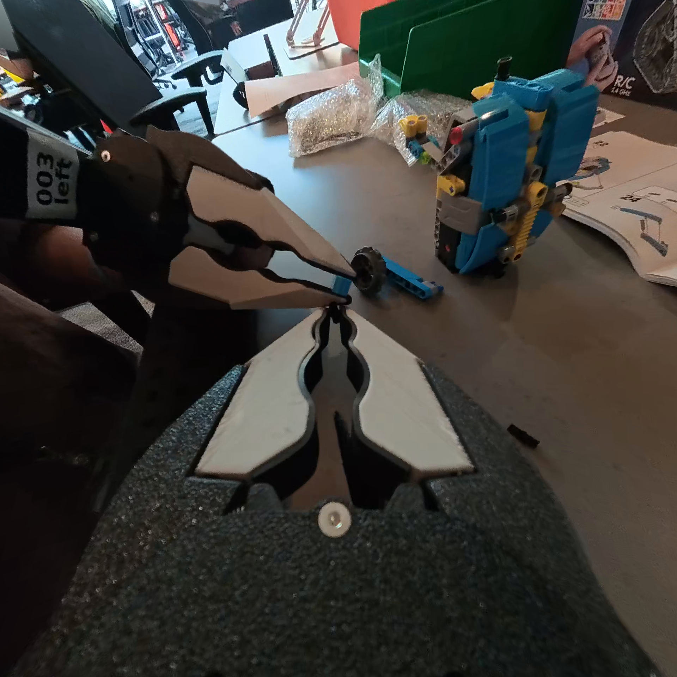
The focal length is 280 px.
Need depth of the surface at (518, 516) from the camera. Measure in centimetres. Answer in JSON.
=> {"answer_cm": 5.6}
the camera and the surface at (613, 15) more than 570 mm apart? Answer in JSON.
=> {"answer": false}
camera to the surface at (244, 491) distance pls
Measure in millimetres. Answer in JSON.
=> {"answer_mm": 61}
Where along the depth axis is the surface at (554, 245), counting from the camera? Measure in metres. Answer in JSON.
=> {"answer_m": 0.241}
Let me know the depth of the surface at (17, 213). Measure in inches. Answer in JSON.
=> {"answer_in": 5.2}
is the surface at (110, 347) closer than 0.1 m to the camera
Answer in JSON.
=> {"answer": false}
